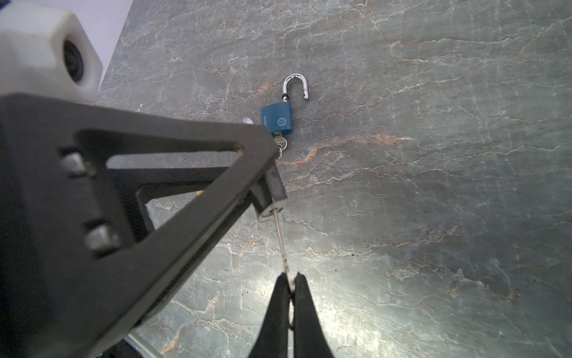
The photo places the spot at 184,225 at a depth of 60 millimeters.
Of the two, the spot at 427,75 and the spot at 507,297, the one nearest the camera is the spot at 507,297.
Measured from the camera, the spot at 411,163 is 191 millimeters away.
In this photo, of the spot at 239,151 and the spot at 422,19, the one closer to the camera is the spot at 239,151.
